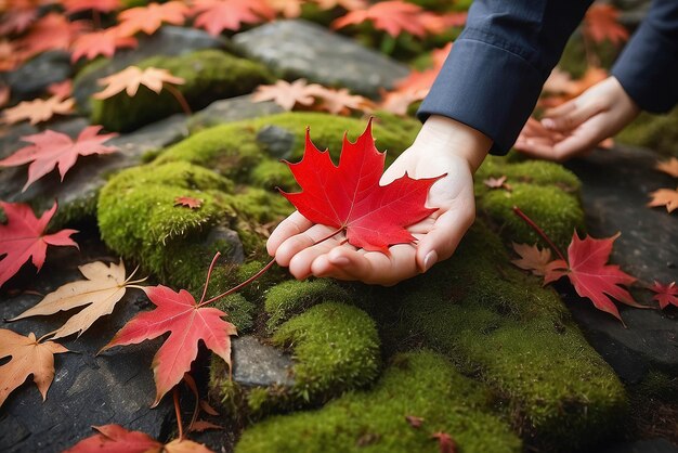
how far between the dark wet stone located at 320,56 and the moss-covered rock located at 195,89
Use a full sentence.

Measured in 3D, the distance from the dark wet stone located at 320,56 to the moss-covered rock located at 195,89 is 8.1 inches.

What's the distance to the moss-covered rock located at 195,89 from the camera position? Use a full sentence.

Looking through the camera, the moss-covered rock located at 195,89 is about 33.6 inches away.

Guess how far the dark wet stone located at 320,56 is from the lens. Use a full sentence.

The range from the camera to the dark wet stone located at 320,56 is 37.6 inches.

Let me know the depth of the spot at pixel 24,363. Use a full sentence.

The picture puts the spot at pixel 24,363 at a depth of 20.1 inches.

